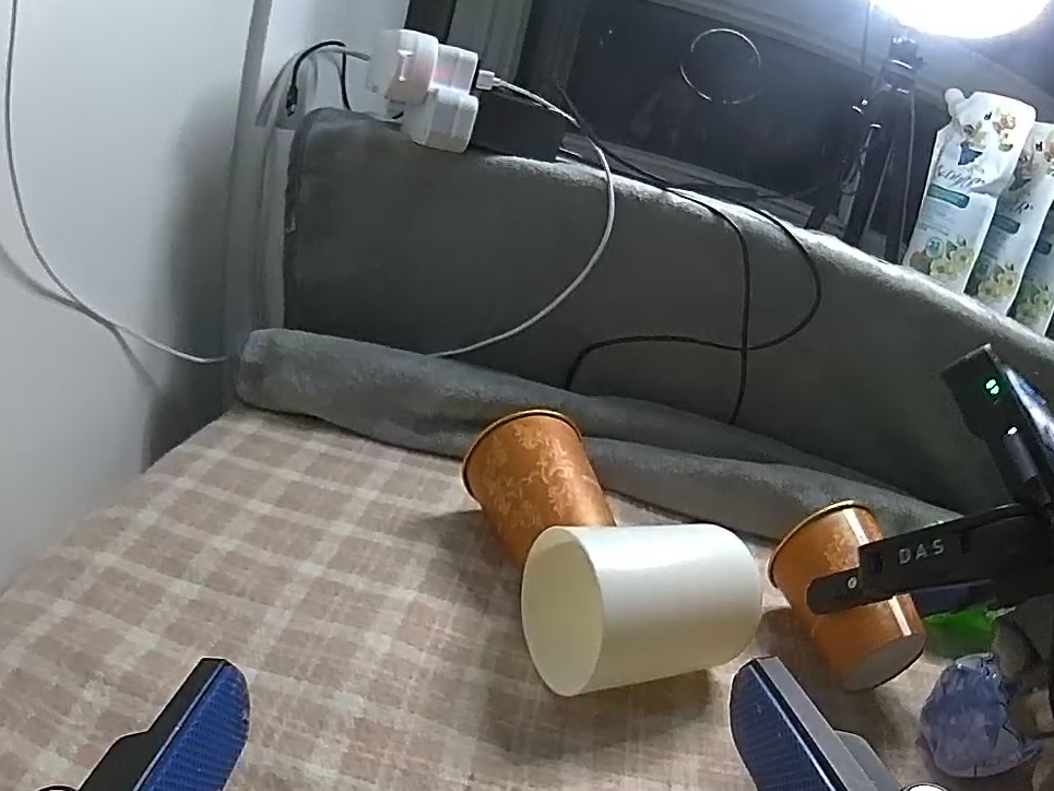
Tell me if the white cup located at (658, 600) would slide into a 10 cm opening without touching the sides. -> yes
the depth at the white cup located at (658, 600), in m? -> 0.264 m
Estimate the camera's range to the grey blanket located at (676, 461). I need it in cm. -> 43.4 cm
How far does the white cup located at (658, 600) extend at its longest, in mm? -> 111 mm
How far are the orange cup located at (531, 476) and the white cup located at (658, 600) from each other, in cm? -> 10.2 cm
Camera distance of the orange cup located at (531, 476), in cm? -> 33.9 cm
